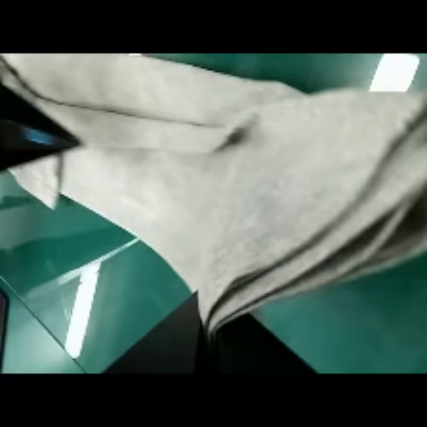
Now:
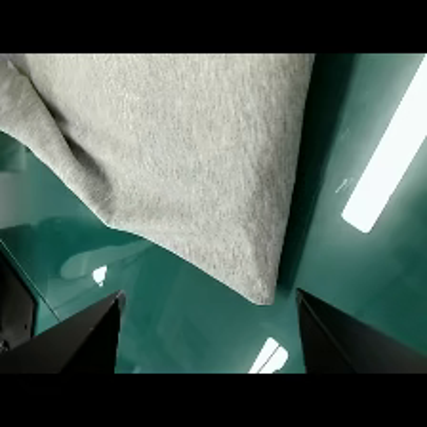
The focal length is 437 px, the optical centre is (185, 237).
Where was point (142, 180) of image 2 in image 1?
[74, 166]
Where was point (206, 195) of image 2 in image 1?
[105, 161]
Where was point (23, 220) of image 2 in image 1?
out of view
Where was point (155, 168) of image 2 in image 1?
[80, 155]
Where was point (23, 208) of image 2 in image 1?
out of view
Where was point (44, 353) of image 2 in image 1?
on the gripper
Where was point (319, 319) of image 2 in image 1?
on the gripper
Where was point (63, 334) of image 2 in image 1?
on the gripper
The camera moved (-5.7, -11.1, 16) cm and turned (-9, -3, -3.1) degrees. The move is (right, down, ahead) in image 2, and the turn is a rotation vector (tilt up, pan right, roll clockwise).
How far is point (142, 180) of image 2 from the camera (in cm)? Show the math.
Same point in image 1: (74, 166)
Lens distortion: small
Without the rotation = (74, 166) rotated by (9, 3, 3.1) degrees = (100, 89)
Disparity in y = 89 − 180 = -91 px
Pixels from centre = 89 − 237 = -148 px
Depth = (focal length × move down − pixels from centre × move ahead) / disparity = (437 × (-11.1) − (-148) × 16) / (-91) = (-4850.7 − (-2368)) / (-91) = -2482.7 / (-91) = 27.3 cm
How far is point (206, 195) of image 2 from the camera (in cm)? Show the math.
Same point in image 1: (105, 161)
Lens distortion: small
Without the rotation = (105, 161) rotated by (9, 3, 3.1) degrees = (132, 85)
Disparity in y = 85 − 195 = -110 px
Pixels from centre = 85 − 237 = -152 px
Depth = (focal length × move down − pixels from centre × move ahead) / disparity = (437 × (-11.1) − (-152) × 16) / (-110) = (-4850.7 − (-2432)) / (-110) = -2418.7 / (-110) = 22.0 cm
